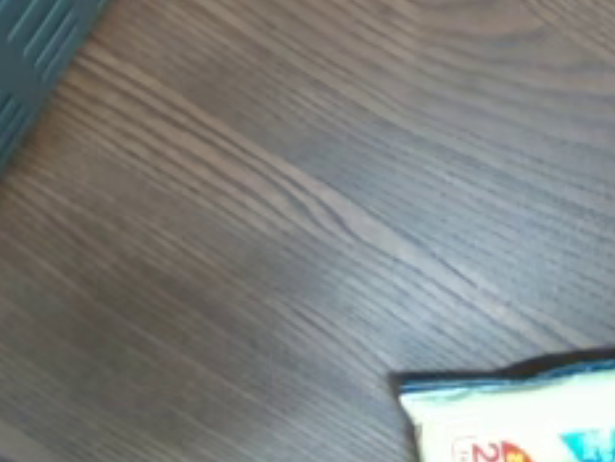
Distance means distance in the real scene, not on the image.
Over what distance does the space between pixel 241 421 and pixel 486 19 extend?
0.716 feet

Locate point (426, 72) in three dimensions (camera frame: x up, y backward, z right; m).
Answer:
(0.075, -0.399, 0.056)

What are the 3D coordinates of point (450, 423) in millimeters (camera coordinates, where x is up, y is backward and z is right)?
(-86, -387, 64)

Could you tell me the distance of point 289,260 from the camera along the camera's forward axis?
392mm

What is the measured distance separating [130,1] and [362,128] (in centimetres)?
12.1

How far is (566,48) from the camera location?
404 millimetres

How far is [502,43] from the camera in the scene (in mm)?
402

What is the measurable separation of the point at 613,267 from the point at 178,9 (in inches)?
9.33

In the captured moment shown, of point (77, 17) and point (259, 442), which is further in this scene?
point (259, 442)

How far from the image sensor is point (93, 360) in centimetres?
38.5

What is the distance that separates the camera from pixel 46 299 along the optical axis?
38.5 centimetres

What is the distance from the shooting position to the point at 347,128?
15.57 inches

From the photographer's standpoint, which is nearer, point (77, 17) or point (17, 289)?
point (77, 17)

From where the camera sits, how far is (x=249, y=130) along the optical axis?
39.3 cm

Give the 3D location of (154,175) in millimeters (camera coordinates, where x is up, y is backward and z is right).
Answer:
(25, -389, -68)

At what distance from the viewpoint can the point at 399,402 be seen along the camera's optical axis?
1.289ft

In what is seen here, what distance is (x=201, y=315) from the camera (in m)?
0.389

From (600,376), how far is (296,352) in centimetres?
14.1

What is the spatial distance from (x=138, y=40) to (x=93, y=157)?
57 millimetres

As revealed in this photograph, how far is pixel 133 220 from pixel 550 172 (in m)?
0.195
